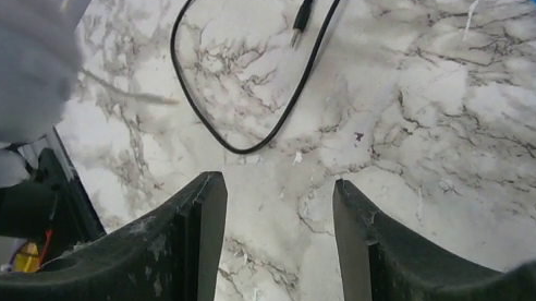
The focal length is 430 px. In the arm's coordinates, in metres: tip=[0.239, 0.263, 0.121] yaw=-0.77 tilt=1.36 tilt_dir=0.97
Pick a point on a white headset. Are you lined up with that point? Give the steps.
White headset: pixel (9, 55)
Where the gripper would land, going straight down: (402, 239)
Gap right in the picture ~ 0.019 m (as if seen from straight overhead; perspective puts the point's pixel left of the landing spot)
Gap up in the picture ~ -0.002 m
Picture right, in the arm's axes = (cos(yaw), sin(yaw)) = (cos(-0.77), sin(-0.77)) = (0.718, -0.696)
Picture up, in the arm's axes = (-sin(yaw), cos(yaw)) = (0.696, 0.718)
Move = gap right * picture right + gap up * picture up = 0.019 * (0.718, -0.696) + (-0.002) * (0.696, 0.718) = (0.012, -0.015) m
New position = tip + move = (0.239, 0.263) + (0.012, -0.015) = (0.251, 0.248) m
Distance to move = sqrt(0.012**2 + (-0.015)**2) = 0.019 m
Lined up (within 0.02 m)? 0.019 < 0.02, so yes
